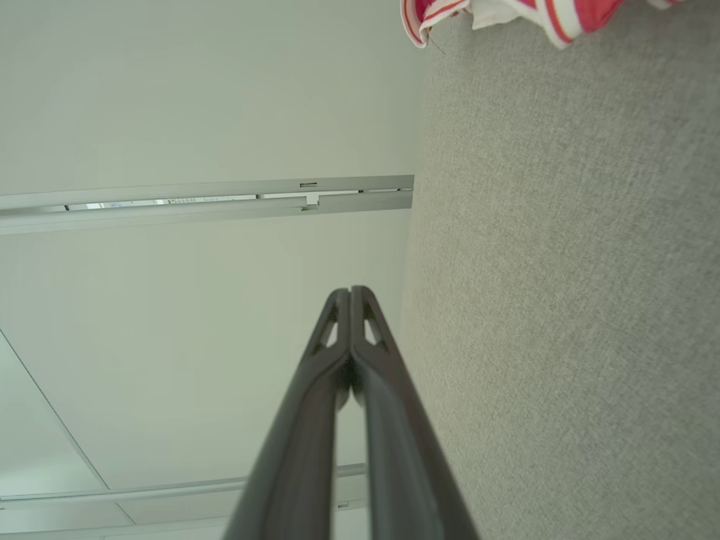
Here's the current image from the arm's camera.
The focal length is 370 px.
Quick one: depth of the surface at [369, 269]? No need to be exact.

85 cm

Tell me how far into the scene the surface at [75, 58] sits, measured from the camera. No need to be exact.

56 cm

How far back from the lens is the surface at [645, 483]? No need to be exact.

15 cm

